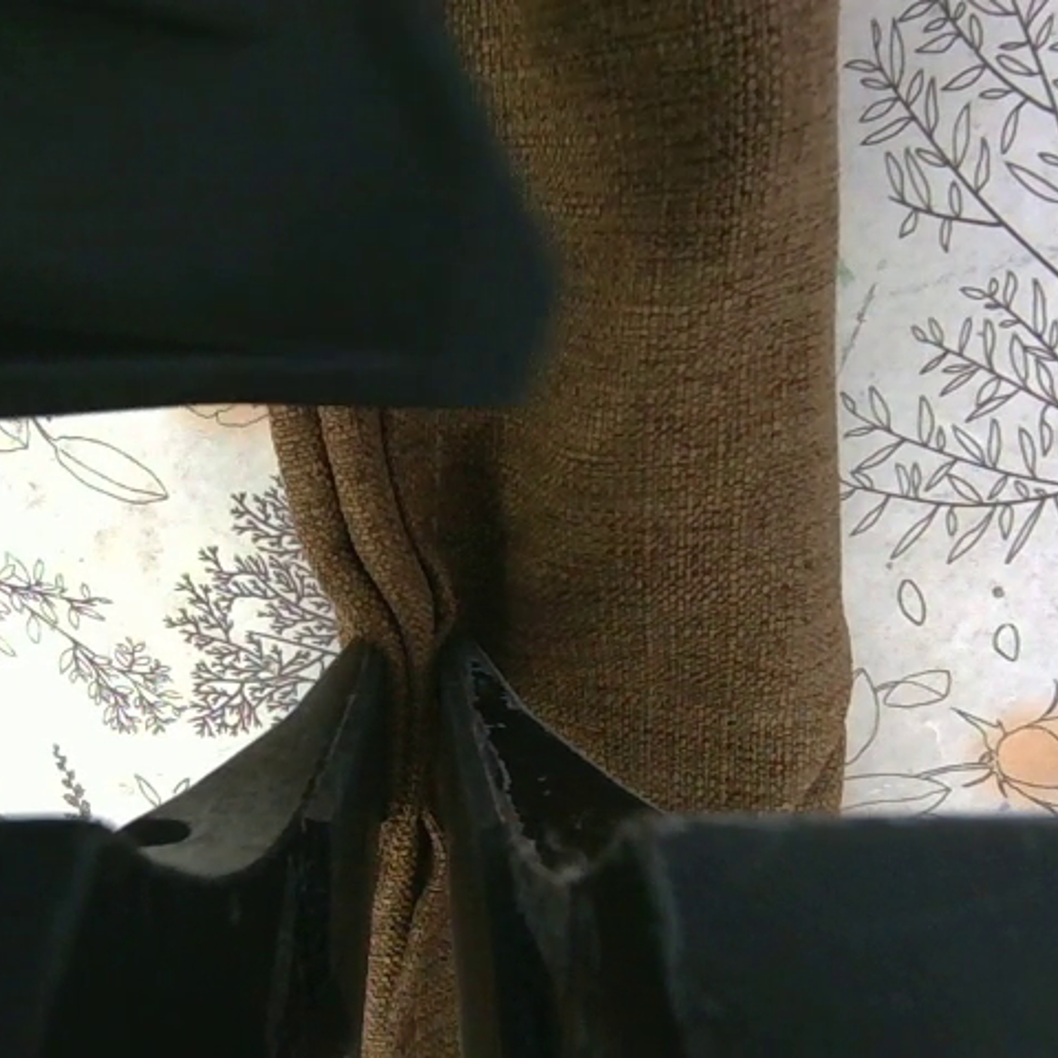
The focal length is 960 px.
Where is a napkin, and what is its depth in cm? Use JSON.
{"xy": [664, 331], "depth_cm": 11.6}
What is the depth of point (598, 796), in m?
0.08
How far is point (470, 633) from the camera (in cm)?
14.3
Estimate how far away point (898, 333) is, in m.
0.13
